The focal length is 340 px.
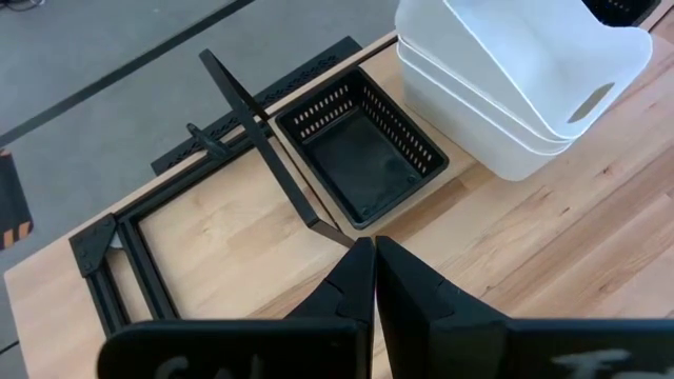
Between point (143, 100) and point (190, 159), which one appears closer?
point (190, 159)

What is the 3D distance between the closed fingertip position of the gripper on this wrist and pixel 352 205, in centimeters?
30.8

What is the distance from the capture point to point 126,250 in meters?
0.429

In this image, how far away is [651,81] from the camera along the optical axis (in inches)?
17.99

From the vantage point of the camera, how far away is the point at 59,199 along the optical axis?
1492 millimetres

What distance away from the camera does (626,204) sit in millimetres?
404

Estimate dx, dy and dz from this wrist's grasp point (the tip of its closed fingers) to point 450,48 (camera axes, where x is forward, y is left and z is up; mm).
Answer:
(197, -89, 149)

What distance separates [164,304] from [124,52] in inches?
72.87

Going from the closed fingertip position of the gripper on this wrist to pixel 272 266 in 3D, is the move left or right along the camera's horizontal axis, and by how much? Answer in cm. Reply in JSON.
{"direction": "left", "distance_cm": 9.4}

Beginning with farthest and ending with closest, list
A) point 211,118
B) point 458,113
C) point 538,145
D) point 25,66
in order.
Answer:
point 25,66, point 211,118, point 458,113, point 538,145

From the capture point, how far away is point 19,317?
17.07 inches

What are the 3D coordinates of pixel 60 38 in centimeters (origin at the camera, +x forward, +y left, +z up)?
(185.2, 153.5, 84.9)

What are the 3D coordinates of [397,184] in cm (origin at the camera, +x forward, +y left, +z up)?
(42.0, -7.0, 1.0)

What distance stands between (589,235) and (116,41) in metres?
2.211

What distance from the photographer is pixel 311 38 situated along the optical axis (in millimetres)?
1635

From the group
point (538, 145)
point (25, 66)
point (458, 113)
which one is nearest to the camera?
point (538, 145)

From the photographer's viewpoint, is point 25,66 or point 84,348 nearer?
point 84,348

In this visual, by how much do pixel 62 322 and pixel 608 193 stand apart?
0.694m

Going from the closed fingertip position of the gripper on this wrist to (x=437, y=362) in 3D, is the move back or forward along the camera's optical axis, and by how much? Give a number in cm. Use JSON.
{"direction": "back", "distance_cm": 5.5}

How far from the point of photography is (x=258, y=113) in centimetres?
46.1

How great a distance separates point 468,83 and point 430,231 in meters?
0.180

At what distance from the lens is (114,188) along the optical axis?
1.471 m

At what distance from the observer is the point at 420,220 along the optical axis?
42.6 cm

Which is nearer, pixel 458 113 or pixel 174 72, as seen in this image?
pixel 458 113

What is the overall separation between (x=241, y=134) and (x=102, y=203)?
4.339 feet

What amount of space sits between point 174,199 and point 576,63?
539mm

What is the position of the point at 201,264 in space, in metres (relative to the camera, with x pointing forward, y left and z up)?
(0.433, 0.177, -0.092)
